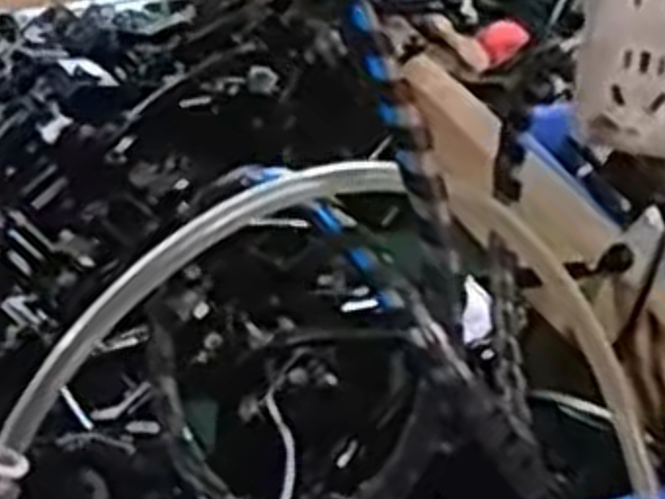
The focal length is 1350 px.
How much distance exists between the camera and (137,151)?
0.97 m

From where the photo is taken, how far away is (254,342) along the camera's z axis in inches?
30.98

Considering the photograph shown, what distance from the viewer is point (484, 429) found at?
562 mm

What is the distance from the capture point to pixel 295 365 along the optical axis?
741 mm

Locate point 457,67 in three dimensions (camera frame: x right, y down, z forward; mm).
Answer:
(102, -150, 1104)

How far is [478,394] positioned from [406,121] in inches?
4.56

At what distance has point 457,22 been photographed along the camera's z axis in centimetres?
110.2

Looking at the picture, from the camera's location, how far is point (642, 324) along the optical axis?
0.72m

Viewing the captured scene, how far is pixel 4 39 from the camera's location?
3.915 ft

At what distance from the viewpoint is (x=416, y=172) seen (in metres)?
0.53

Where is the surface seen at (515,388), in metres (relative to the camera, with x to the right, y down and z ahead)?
(0.093, 0.070, 0.696)

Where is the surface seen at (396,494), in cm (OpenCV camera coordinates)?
(2.7, 10.3, 58.0)

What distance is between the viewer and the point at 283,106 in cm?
99.2
